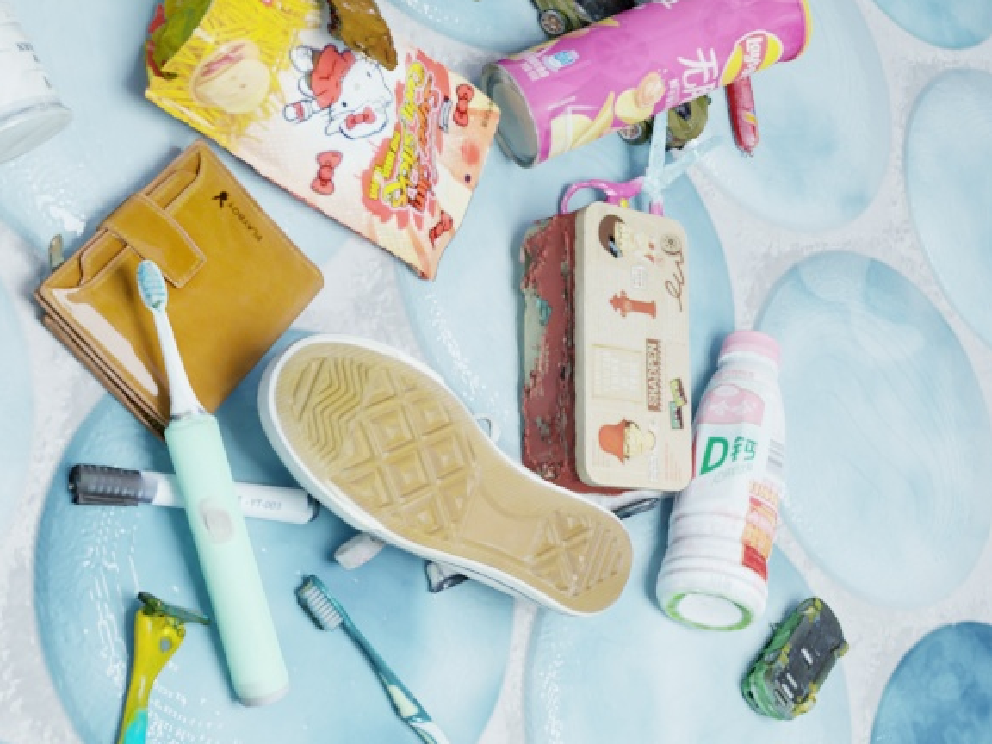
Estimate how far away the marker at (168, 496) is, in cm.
79.2
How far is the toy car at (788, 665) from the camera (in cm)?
101.6
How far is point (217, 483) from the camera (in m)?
0.756
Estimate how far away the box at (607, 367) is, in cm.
95.5
